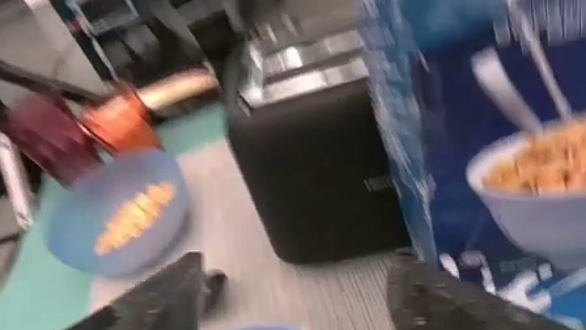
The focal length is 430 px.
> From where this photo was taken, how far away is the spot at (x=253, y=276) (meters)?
I'd estimate 0.408 meters.
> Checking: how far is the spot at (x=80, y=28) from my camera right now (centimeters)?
Its depth is about 246.6 centimeters.
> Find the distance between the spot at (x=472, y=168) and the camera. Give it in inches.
Around 9.5 inches.
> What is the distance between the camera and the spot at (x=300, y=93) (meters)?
The spot at (x=300, y=93) sits about 0.289 meters away.
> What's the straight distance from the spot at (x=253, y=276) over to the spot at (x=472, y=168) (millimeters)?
Around 241 millimeters.
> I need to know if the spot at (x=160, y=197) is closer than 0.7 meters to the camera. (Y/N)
Y
